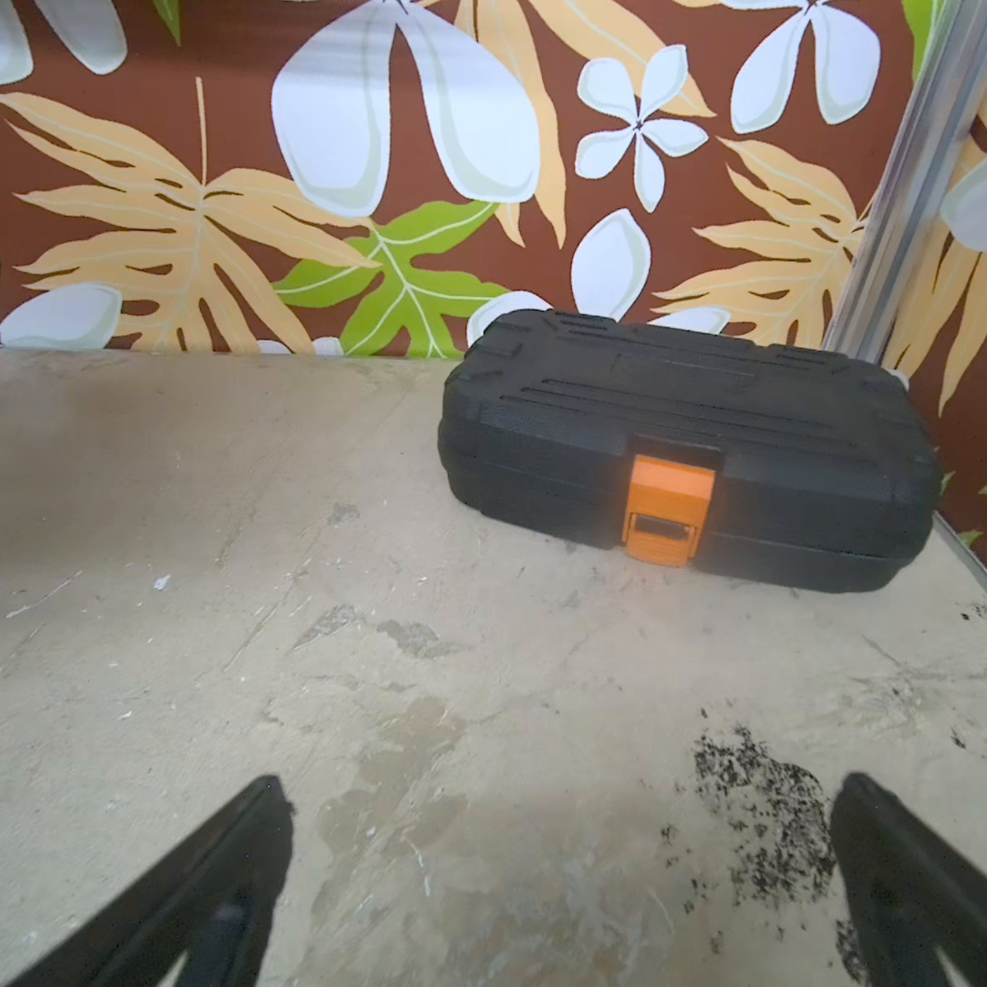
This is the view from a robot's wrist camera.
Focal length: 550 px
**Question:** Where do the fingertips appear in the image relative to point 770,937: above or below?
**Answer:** above

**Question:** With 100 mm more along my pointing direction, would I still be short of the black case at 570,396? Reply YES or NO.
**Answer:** YES

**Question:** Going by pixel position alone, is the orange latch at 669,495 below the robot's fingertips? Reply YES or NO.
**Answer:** NO

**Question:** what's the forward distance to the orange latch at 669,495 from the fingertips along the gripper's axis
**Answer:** 16.3 cm

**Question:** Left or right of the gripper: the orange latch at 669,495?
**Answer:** right

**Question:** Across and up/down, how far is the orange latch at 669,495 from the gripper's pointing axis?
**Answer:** right by 4.8 cm / down by 2.6 cm

